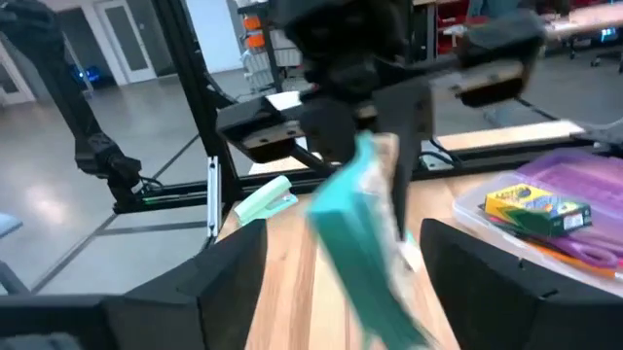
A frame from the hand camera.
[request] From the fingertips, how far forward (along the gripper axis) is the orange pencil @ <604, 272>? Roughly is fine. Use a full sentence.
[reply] In the gripper's forward direction, the gap from the tips to the orange pencil @ <604, 272> measures 8 inches.
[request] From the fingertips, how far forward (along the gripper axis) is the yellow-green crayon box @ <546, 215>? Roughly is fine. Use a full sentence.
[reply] In the gripper's forward direction, the gap from the tips to the yellow-green crayon box @ <546, 215> measures 10 inches.
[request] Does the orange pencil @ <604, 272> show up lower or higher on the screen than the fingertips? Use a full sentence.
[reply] The orange pencil @ <604, 272> is lower in the image.
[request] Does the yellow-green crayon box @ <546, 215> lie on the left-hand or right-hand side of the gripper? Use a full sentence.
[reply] The yellow-green crayon box @ <546, 215> lies to the gripper's right.
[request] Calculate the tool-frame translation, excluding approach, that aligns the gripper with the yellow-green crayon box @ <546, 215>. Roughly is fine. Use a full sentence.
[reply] The in-plane displacement from the gripper axis to the yellow-green crayon box @ <546, 215> amounts to 11 inches right and 5 inches down.
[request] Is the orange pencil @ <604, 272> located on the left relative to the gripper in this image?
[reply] no
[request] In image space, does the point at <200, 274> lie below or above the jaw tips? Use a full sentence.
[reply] The point at <200, 274> appears below the jaw tips in the image.
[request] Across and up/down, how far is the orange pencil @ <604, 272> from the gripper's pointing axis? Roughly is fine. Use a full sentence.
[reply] In the gripper's frame, pointing the fingers straight at the orange pencil @ <604, 272> calls for a shift of 13 inches right and 7 inches down.
